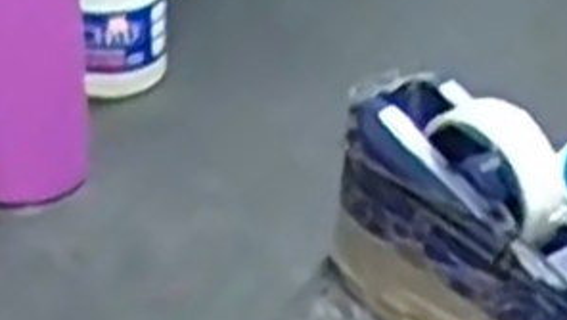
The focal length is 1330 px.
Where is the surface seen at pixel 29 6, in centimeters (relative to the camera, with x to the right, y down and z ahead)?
(-13.9, -8.4, 74.1)

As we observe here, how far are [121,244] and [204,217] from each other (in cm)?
4.9

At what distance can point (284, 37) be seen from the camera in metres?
0.911

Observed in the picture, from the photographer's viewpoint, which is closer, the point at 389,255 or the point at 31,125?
the point at 389,255

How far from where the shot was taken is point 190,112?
2.851ft

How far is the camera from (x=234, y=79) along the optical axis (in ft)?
2.922

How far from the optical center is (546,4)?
112.4cm

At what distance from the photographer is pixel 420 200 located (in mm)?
668

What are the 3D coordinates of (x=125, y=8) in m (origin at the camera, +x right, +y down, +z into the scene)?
(-0.102, -0.097, 0.866)

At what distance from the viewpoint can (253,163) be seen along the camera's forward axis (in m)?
0.798

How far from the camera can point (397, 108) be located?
2.249 feet

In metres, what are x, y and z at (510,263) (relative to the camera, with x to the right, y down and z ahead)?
(0.109, 0.050, 0.632)

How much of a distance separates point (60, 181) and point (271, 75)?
0.556 ft

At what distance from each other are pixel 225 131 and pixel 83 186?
0.099m

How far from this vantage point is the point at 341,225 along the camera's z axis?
0.727 metres

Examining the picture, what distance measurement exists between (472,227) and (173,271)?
175mm

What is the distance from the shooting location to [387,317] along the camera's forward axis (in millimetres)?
707

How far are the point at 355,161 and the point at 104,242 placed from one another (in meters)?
0.156

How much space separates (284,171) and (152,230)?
0.087 meters
